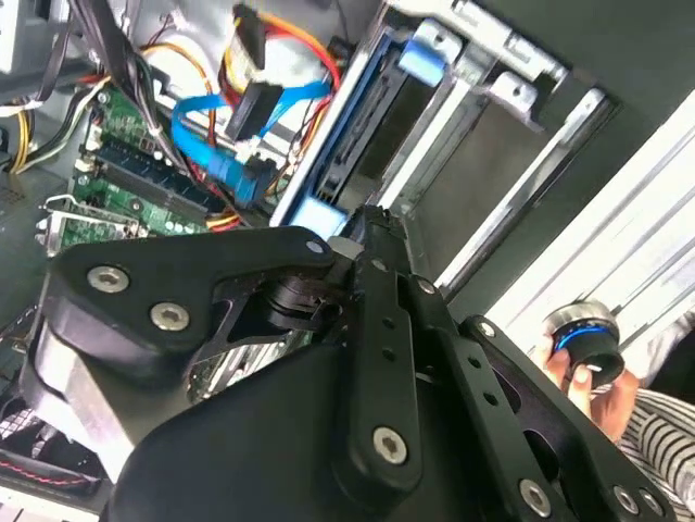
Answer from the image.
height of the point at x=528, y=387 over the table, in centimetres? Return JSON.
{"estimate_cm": 25.6}

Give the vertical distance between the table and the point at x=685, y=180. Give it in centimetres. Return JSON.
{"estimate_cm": 0.0}

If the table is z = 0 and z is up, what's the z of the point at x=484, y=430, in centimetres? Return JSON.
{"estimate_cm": 28.1}

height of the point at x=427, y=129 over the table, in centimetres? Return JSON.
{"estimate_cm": 15.3}

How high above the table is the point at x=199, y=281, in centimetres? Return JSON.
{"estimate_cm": 26.3}

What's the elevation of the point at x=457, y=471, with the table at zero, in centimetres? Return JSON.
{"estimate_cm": 28.6}

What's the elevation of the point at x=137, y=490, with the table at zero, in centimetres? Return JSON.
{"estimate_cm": 30.1}

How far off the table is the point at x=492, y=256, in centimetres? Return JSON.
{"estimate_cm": 17.3}

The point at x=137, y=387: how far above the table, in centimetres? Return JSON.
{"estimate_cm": 28.3}

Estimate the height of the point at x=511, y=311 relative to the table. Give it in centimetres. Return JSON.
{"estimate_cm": 0.0}

